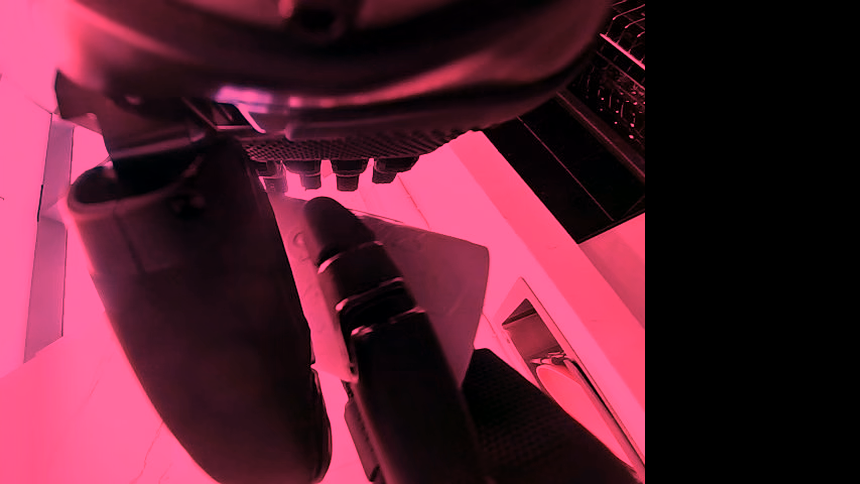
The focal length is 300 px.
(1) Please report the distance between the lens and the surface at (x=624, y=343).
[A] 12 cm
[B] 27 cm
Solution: B
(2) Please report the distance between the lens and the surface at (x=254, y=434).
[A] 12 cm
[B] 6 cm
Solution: B
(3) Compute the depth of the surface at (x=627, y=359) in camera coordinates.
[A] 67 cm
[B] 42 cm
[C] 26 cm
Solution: C
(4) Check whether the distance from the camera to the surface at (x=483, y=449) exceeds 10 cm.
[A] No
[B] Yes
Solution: A
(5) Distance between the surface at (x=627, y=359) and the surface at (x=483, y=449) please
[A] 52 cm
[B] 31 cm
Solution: B
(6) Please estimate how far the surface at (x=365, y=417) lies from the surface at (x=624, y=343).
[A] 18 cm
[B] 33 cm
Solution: B
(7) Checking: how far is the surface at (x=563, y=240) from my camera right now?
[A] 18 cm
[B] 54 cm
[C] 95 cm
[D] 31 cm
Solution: D
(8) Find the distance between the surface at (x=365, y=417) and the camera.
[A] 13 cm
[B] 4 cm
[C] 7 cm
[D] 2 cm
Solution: C
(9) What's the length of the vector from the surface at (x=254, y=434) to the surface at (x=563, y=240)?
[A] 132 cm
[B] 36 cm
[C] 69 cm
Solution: B
